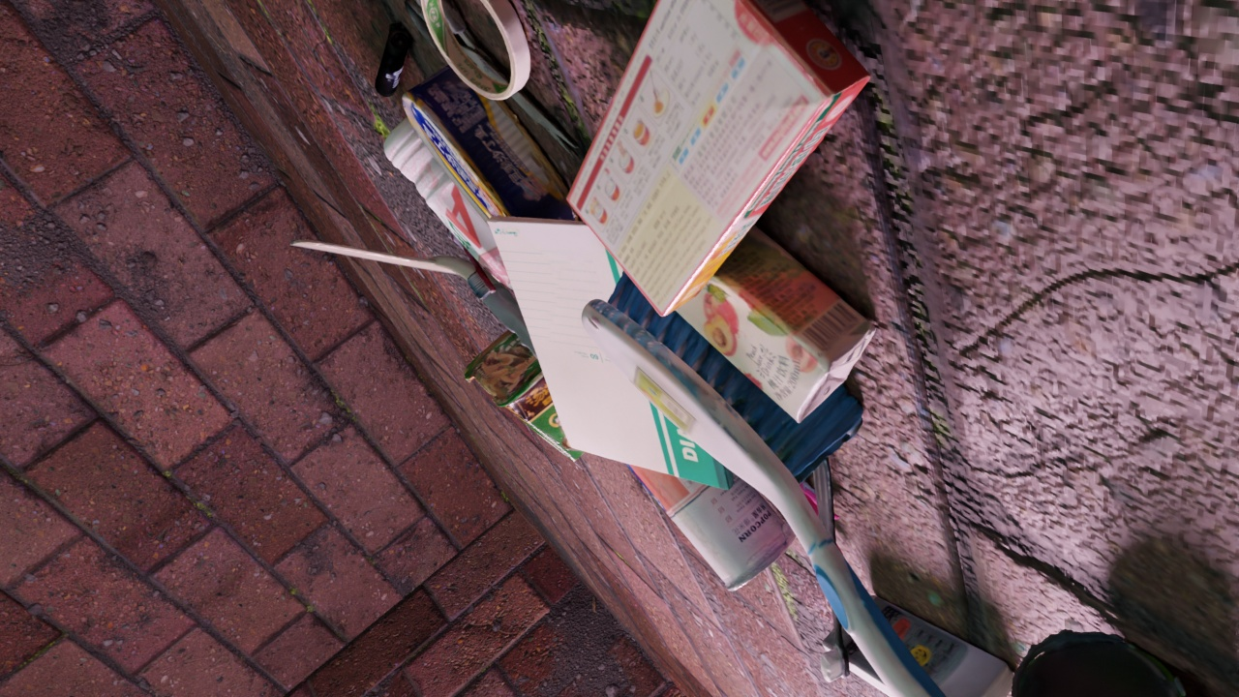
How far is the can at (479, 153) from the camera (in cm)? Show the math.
Opposite edges: (443, 69), (565, 219)
Actual span ≈ 14.1 cm
Span in pixels = √((565 − 443)² + (219 − 69)²) = 193 px
Focal length ≈ 890 px
Depth = focal length × actual span / span in pixels = 890 × 14.1 / 193 = 65.0 cm
